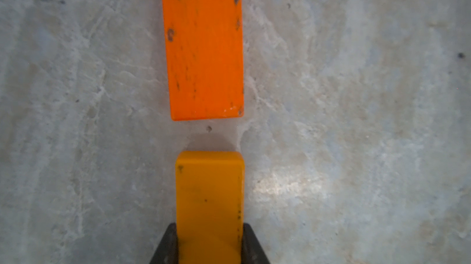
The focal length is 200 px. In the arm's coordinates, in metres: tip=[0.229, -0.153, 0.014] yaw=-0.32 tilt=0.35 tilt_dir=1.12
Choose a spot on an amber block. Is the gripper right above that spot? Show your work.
Amber block: pixel (209, 184)
Going straight down, the gripper lands at: (210, 231)
Offset right in the image ≈ -0.001 m
Offset up in the image ≈ 0.028 m
Image right, in the arm's axes = (cos(yaw), sin(yaw)) = (cos(-0.32), sin(-0.32)) = (0.949, -0.315)
Image up, in the arm's axes = (-sin(yaw), cos(yaw)) = (0.315, 0.949)
Move = offset right × image right + offset up × image up = -0.001 × (0.949, -0.315) + 0.028 × (0.315, 0.949) = (0.008, 0.027) m
Goal = tip + move = (0.229, -0.153) + (0.008, 0.027) = (0.237, -0.126) m
Distance to move = √(0.008² + 0.027²) = 0.028 m
Lined up (within 0.02 m)? 0.028 ≥ 0.02, so no
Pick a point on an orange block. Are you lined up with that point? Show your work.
Orange block: pixel (204, 33)
Going straight down, the gripper lands at: (210, 231)
Offset right in the image ≈ -0.003 m
Offset up in the image ≈ 0.083 m
Image right, in the arm's axes = (cos(yaw), sin(yaw)) = (cos(-0.32), sin(-0.32)) = (0.949, -0.315)
Image up, in the arm's axes = (-sin(yaw), cos(yaw)) = (0.315, 0.949)
Move = offset right × image right + offset up × image up = -0.003 × (0.949, -0.315) + 0.083 × (0.315, 0.949) = (0.023, 0.080) m
Goal = tip + move = (0.229, -0.153) + (0.023, 0.080) = (0.252, -0.073) m
Distance to move = √(0.023² + 0.080²) = 0.083 m
Lined up (within 0.02 m)? 0.083 ≥ 0.02, so no
